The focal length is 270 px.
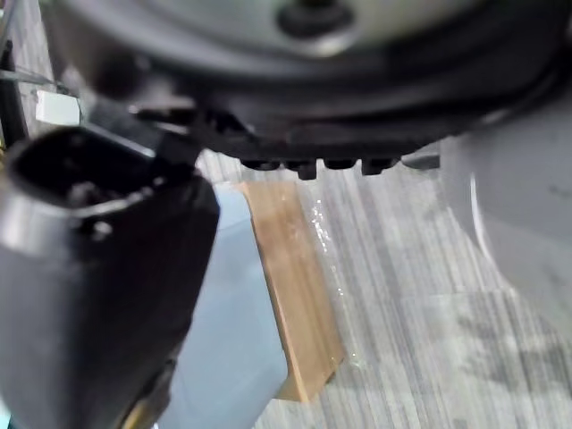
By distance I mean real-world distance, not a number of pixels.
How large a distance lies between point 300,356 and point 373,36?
30.49 inches

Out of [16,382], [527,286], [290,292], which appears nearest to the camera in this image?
[16,382]

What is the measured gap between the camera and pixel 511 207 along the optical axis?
75 millimetres

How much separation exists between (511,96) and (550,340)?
2.407 ft

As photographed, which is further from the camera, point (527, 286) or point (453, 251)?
point (453, 251)

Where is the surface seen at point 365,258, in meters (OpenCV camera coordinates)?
(0.196, 0.103, 0.715)

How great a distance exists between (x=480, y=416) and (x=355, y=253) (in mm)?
478

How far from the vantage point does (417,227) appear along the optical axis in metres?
0.629

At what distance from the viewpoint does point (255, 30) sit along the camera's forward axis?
41mm

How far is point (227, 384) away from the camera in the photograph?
53.2 cm

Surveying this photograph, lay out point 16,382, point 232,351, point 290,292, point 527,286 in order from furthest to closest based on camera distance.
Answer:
point 290,292
point 232,351
point 527,286
point 16,382

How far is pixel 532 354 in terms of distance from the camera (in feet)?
1.829

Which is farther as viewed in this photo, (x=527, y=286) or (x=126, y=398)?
(x=527, y=286)

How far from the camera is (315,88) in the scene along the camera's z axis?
4.7 centimetres

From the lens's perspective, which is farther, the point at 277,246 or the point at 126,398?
the point at 277,246

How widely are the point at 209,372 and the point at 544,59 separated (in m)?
0.582

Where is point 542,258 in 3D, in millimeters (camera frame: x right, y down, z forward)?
(69, 11, 74)

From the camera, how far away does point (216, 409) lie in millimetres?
499

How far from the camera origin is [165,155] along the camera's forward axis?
0.173 ft

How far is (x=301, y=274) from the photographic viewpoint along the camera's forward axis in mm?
791

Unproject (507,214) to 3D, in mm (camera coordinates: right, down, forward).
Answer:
(62, -1, 78)

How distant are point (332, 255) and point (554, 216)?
71.3 centimetres

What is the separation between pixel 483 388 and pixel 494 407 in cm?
4.9
